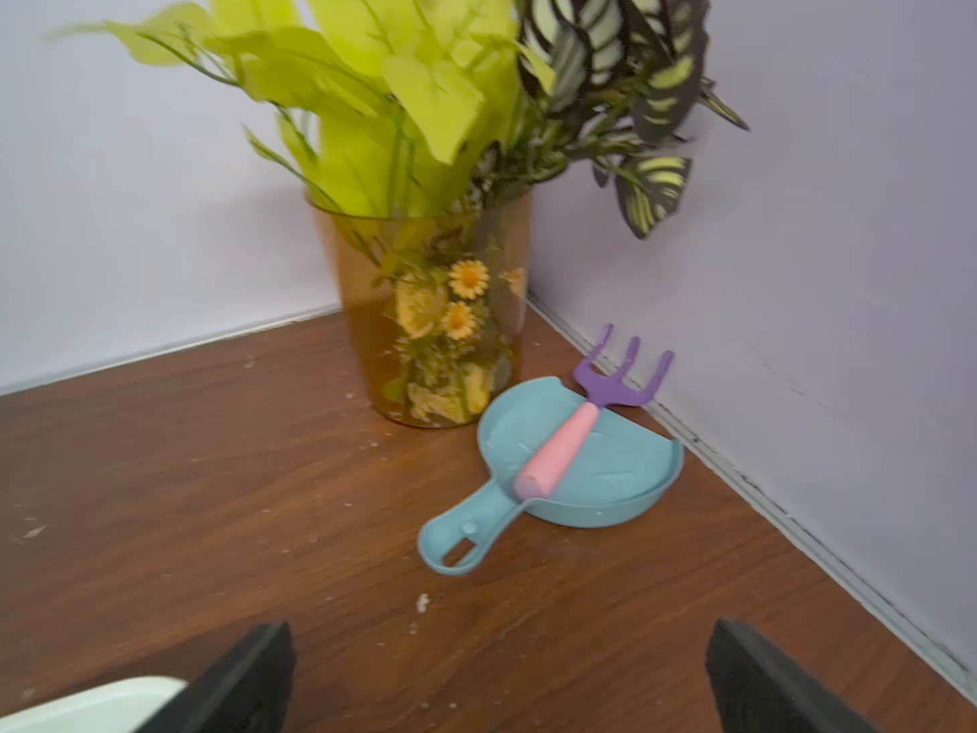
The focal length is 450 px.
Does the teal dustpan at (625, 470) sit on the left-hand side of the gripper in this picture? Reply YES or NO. NO
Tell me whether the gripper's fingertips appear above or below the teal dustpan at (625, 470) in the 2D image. below
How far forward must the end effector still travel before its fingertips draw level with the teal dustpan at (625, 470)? about 226 millimeters
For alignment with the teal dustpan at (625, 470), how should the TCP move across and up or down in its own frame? 107 millimeters right, 117 millimeters down
